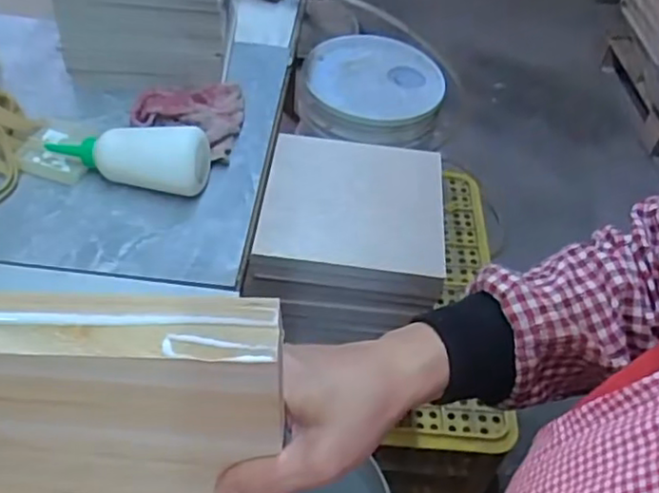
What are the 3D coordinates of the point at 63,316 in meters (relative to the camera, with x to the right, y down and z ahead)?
(-0.108, 0.029, 0.259)

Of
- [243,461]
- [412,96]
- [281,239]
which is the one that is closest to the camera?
[243,461]

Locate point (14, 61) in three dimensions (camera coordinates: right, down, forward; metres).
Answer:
(-0.372, -0.219, 0.754)

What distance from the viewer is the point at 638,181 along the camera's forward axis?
74.08 inches

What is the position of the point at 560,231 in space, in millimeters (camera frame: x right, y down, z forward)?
(676, -45, 1867)

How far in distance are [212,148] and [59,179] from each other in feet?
0.49

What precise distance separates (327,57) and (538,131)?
2.833 feet

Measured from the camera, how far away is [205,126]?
671 millimetres

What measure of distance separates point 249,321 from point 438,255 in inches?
15.69

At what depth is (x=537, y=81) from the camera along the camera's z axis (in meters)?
2.10

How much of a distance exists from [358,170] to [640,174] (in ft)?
4.79

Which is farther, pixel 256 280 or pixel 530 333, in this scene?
pixel 256 280

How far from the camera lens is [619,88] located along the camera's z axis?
2.06 metres

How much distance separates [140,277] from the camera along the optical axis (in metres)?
0.56

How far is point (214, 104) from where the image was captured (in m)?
0.69

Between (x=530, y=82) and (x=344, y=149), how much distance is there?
1.56 m

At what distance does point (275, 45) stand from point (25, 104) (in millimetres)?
312

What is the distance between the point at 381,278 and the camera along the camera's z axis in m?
0.62

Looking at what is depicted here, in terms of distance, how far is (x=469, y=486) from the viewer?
3.315 feet

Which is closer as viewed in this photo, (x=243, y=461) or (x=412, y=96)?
(x=243, y=461)

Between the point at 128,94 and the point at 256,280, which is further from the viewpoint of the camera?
the point at 128,94

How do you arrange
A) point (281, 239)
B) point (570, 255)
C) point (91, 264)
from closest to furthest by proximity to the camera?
point (570, 255) < point (91, 264) < point (281, 239)

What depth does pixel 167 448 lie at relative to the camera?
12.57 inches
